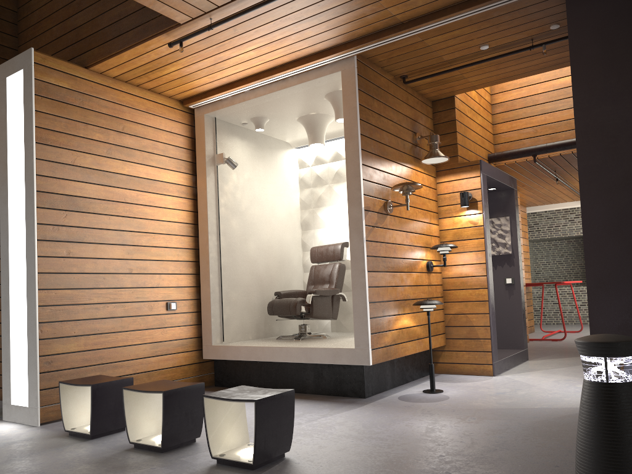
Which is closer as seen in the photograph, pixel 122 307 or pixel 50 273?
pixel 50 273

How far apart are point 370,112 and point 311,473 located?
326cm

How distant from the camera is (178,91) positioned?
553cm

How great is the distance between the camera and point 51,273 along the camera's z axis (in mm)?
4532

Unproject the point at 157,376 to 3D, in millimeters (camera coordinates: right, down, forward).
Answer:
(-1544, 1092, 5310)

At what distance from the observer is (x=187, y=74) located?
5.16 m

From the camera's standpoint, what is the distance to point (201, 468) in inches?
121

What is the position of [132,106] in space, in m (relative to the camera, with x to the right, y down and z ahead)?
(-1.78, -1.53, 5.29)

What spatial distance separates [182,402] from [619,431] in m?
2.45

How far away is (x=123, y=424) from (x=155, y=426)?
1.40 feet

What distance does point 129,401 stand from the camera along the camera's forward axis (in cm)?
363

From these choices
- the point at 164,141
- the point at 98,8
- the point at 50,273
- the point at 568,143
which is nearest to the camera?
the point at 50,273

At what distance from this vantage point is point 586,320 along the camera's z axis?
40.5ft

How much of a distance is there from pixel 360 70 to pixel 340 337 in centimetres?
277

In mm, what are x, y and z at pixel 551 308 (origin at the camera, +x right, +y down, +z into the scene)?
(5502, 1027, 12773)

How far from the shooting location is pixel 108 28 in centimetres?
472

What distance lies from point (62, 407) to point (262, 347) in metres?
1.88

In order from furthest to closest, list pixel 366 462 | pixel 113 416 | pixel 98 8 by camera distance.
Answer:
pixel 98 8
pixel 113 416
pixel 366 462

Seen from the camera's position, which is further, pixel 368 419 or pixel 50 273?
pixel 50 273

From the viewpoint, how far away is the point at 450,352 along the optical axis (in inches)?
237

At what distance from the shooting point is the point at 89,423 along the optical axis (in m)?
4.15

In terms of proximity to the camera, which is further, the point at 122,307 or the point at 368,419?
the point at 122,307

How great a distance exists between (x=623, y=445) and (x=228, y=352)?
3875mm
